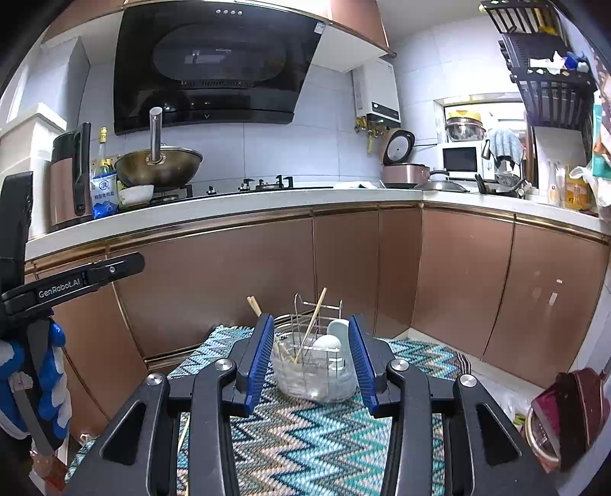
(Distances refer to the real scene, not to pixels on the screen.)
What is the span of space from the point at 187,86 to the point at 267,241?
29.57 inches

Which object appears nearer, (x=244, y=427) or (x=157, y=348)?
(x=244, y=427)

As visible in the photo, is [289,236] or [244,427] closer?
[244,427]

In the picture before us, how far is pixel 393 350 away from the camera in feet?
1.52

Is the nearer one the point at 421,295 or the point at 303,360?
the point at 303,360

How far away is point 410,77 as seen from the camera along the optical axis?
1.26 meters

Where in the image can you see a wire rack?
[319,309]

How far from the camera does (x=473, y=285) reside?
825 mm

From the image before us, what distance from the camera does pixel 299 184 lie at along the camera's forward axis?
124.9 centimetres

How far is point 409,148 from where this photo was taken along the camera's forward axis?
56.39 inches

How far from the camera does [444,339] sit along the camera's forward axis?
987 mm

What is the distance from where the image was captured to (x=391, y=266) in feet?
3.07

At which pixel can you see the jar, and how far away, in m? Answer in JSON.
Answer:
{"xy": [317, 378], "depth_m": 0.330}

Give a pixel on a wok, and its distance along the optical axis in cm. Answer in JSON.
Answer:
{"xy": [159, 168], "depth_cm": 54.6}

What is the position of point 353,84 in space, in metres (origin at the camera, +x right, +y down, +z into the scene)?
(0.285, -1.199, 1.271)

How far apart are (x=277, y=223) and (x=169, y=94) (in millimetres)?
761

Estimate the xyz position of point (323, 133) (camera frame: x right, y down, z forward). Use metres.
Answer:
(0.073, -0.748, 1.257)

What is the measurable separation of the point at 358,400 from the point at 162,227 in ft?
1.76

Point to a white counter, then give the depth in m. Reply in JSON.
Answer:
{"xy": [229, 208], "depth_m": 0.535}

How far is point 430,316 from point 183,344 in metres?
1.07

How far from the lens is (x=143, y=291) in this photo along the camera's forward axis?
18.06 inches

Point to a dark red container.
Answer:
[573, 412]
